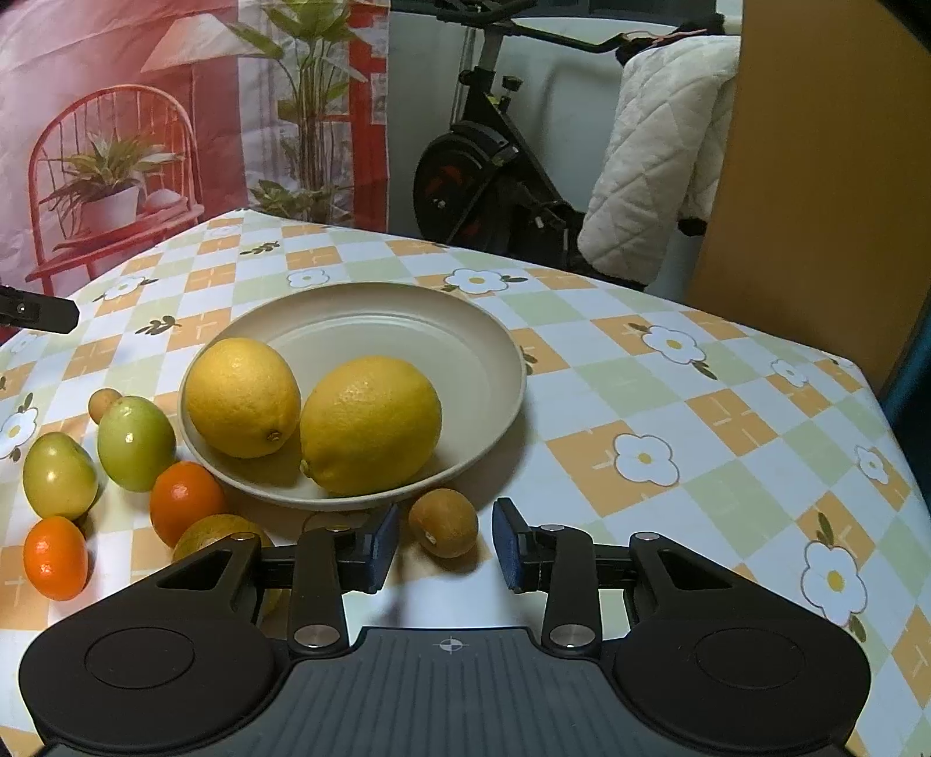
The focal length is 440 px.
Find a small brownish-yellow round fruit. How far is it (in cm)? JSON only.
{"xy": [444, 522], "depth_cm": 16.0}
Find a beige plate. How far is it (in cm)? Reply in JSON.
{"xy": [473, 364], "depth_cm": 26.5}
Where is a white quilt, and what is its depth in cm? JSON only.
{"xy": [664, 156], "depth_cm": 54.1}
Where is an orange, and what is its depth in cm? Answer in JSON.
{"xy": [185, 495], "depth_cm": 15.5}
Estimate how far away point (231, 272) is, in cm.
39.4
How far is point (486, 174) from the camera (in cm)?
106.4
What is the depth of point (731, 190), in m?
0.40
